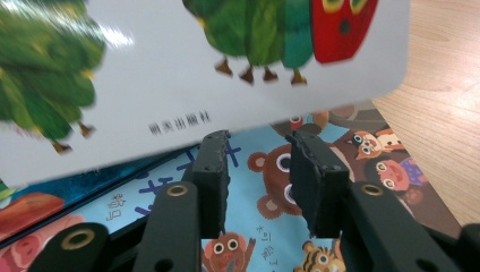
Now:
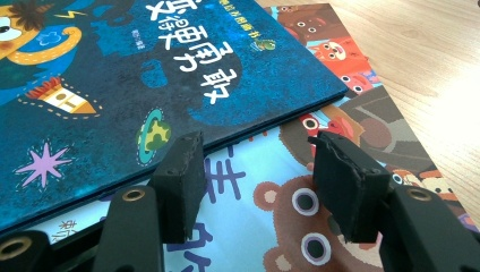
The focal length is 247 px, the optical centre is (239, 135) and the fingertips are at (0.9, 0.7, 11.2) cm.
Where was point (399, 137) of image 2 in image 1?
[360, 108]
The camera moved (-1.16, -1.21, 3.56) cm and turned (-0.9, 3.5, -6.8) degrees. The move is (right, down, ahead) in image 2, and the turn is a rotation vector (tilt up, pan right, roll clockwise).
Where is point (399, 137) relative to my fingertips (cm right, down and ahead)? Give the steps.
In image 1: (360, 108)
Lens distortion: small
Corrected for the turn = (360, 108) rotated by (0.9, -3.5, 6.8) degrees = (344, 118)
Disparity in x = 344 − 399 = -55 px
Pixels from centre = 344 − 239 = 105 px
Depth = (focal length × move right − pixels from centre × move ahead) ÷ disparity = (247 × (-1.16) − 105 × 3.56) ÷ (-55) = (-286.52 − 373.8) ÷ (-55) = -660.32 ÷ (-55) = 12.0 cm
Right of the camera = (x − centre x) × depth ÷ focal length = (399 − 239) × 12.0 ÷ 247 = 7.8 cm
Down from the camera = (y − centre y) × depth ÷ focal length = (137 − 135) × 12.0 ÷ 247 = 0.1 cm
Offset = (right, down, depth) − fingertips = (7.8, 0.1, 12.0) − (0.9, 0.7, 11.2) = (6.9, -0.6, 0.8) cm
Would the fingertips close on that exact spot? no
